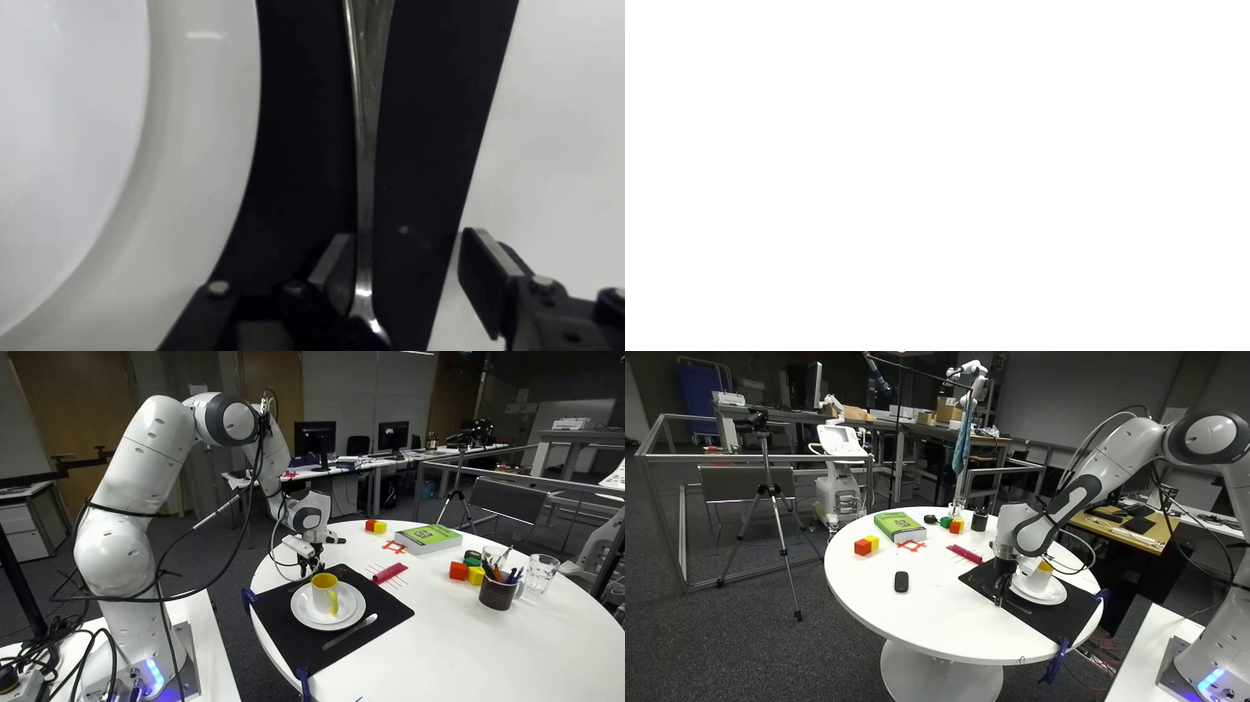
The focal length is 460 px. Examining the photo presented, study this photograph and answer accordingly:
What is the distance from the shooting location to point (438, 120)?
0.157 m

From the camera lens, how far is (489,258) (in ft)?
0.456

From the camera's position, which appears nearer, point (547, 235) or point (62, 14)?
point (62, 14)

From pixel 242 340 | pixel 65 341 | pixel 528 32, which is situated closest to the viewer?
pixel 242 340

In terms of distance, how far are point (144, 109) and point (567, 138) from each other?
0.139m

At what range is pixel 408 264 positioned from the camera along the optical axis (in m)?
0.165

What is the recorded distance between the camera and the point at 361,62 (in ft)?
0.496

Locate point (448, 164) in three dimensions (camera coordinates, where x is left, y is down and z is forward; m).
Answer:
(-0.047, -0.004, 0.160)

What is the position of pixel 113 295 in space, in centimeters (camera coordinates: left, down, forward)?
(5.7, 3.5, 13.2)

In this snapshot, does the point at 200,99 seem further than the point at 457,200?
No

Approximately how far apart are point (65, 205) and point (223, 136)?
48 mm

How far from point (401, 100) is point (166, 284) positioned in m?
0.094

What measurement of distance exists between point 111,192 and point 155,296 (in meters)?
0.032

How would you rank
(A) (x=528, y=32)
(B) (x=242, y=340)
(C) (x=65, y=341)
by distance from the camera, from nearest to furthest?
(B) (x=242, y=340) < (C) (x=65, y=341) < (A) (x=528, y=32)

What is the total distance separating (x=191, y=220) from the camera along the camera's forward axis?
131 mm

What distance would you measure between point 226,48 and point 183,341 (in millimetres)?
76

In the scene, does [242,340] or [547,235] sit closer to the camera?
[242,340]

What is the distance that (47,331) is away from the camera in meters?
0.132

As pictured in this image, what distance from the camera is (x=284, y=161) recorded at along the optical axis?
0.509 ft

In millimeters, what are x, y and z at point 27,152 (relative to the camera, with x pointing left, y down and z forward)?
(80, -6, 130)

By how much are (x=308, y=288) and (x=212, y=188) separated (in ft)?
0.130

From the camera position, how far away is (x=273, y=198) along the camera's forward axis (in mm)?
157

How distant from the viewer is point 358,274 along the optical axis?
0.529 ft
